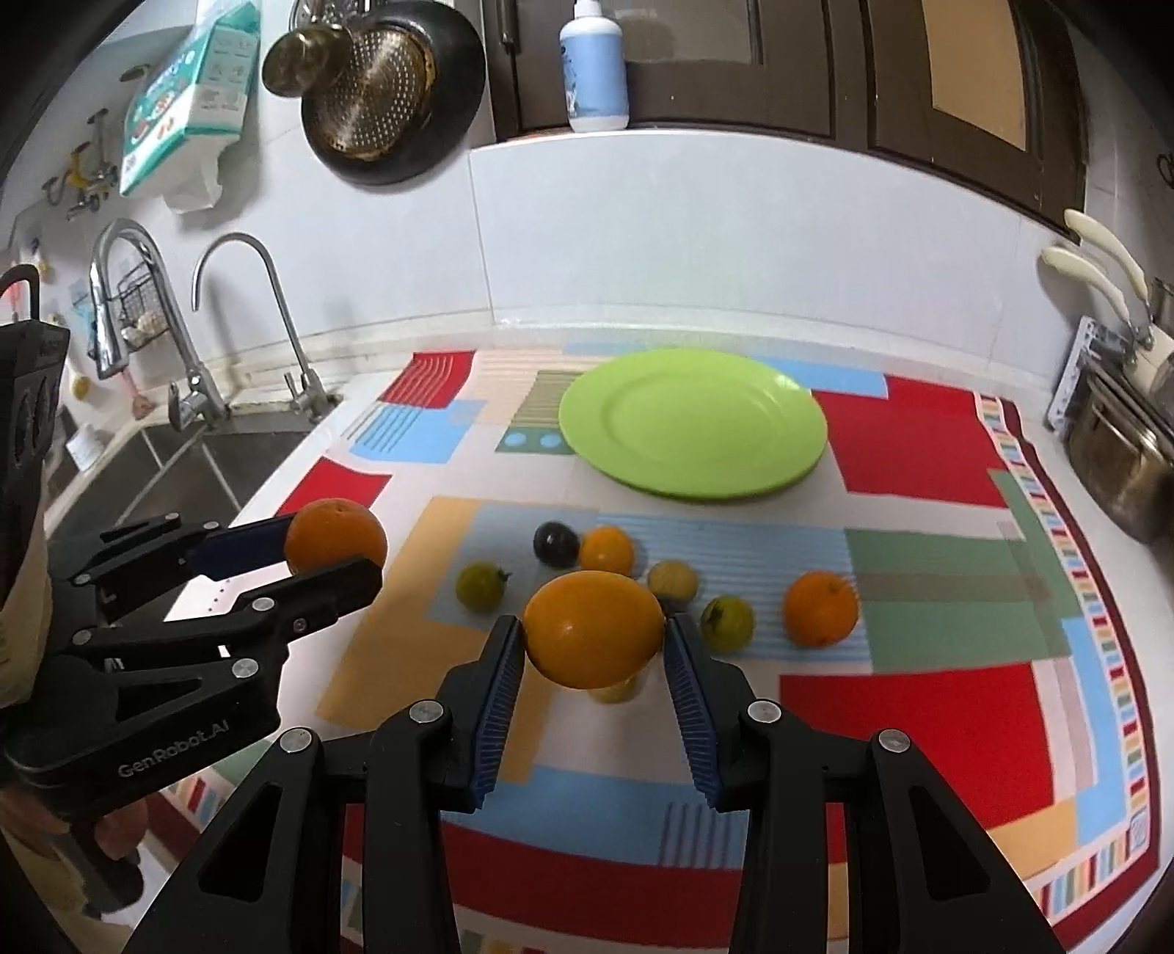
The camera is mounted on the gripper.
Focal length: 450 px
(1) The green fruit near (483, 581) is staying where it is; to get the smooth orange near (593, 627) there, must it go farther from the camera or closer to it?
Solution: farther
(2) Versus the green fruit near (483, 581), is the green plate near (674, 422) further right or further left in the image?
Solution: right
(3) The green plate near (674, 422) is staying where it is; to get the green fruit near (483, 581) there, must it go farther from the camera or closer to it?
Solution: farther
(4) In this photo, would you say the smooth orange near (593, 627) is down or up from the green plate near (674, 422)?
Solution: down
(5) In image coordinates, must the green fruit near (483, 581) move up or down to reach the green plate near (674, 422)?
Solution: up
